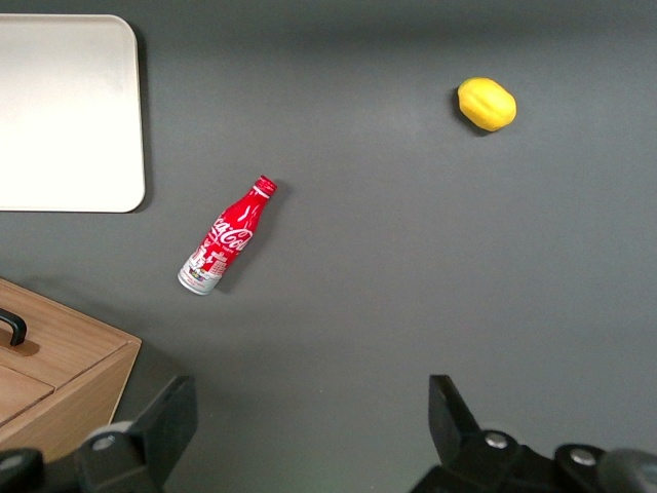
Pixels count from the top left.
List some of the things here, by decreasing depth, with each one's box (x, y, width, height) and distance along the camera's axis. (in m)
1. white tray: [0, 14, 145, 199]; 0.566 m
2. red coca-cola bottle: [178, 176, 99, 119]; 0.526 m
3. yellow lemon: [458, 77, 58, 54]; 0.500 m
4. wooden box: [0, 279, 141, 182]; 0.455 m

